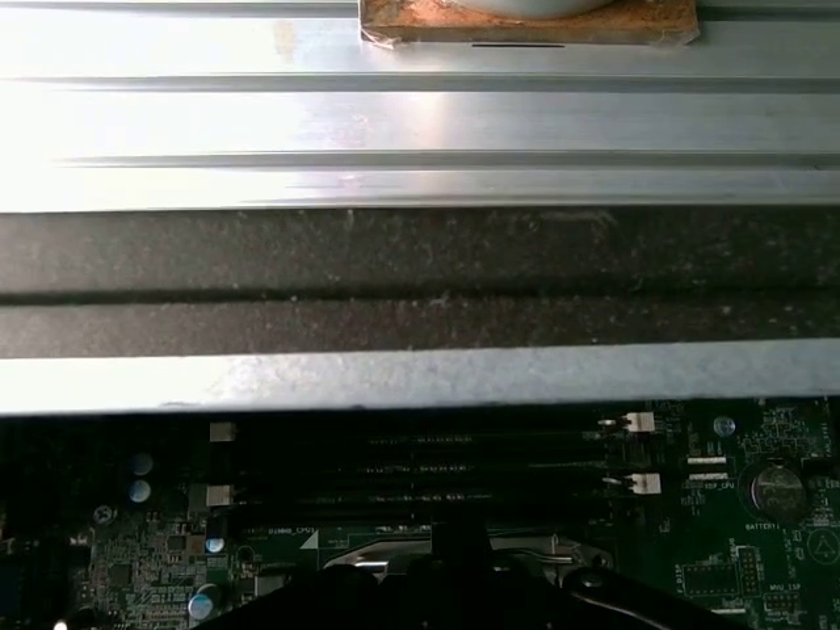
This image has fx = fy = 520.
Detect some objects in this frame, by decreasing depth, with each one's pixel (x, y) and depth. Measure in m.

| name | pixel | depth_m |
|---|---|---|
| wooden block | [385, 22] | 0.235 |
| green computer motherboard | [747, 529] | 0.189 |
| white round object | [142, 463] | 0.181 |
| white round object | [139, 491] | 0.178 |
| white round object | [213, 545] | 0.175 |
| white round object | [200, 608] | 0.171 |

